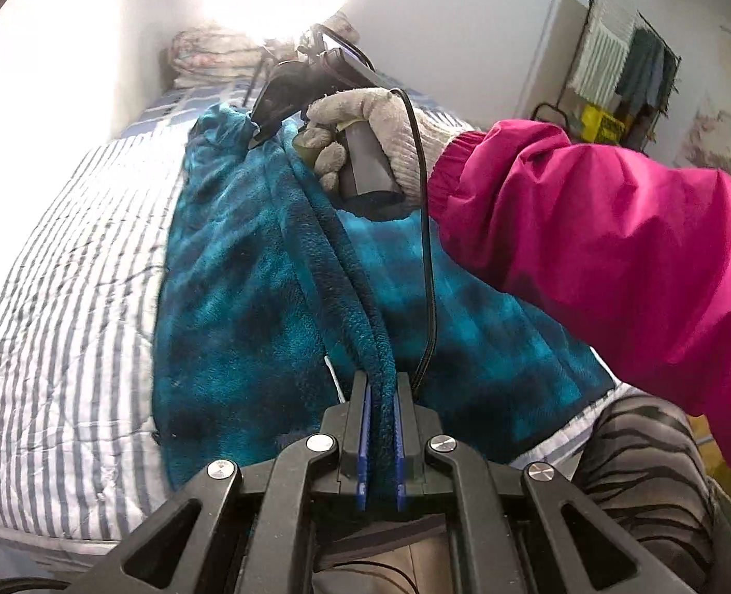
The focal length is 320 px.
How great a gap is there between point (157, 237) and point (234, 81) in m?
1.01

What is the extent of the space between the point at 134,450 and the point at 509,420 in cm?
28.9

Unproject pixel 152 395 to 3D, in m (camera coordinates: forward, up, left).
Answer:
(0.198, -0.075, 0.167)

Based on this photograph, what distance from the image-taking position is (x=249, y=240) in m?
0.27

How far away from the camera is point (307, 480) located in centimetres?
6.5

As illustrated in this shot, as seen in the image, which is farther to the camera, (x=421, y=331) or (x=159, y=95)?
(x=159, y=95)

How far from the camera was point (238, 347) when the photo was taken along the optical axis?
0.746ft

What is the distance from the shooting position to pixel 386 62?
1.51 metres

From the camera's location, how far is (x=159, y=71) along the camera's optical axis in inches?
30.96

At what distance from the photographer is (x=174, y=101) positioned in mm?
741

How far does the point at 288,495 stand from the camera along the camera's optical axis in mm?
59

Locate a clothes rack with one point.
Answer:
(622, 67)

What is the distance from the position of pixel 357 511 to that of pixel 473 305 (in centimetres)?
25.2

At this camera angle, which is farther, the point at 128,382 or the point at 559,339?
the point at 559,339

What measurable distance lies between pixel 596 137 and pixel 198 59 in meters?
2.59

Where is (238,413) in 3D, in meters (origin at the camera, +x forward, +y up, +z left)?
(0.195, -0.079, 0.087)

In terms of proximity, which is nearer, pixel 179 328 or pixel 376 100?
pixel 376 100

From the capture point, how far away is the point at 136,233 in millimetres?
312
